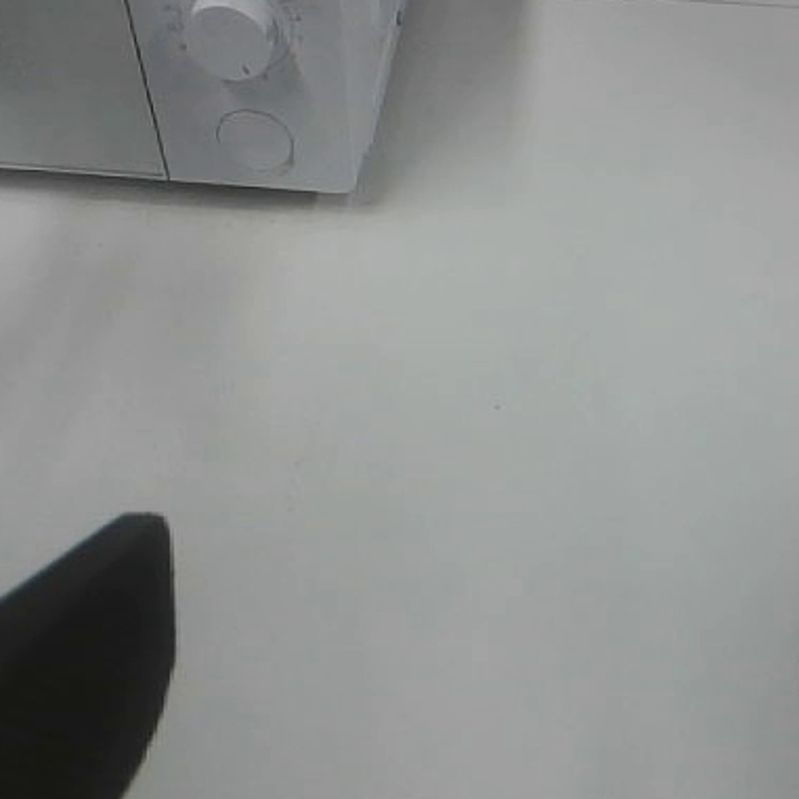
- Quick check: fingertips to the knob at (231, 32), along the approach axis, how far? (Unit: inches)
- 14.0 inches
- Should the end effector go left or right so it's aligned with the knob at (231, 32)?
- left
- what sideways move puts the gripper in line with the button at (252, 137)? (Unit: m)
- left by 0.112 metres
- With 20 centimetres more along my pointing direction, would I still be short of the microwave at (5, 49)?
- yes
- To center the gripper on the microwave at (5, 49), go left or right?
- left
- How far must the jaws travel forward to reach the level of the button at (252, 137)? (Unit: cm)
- 39.6 centimetres
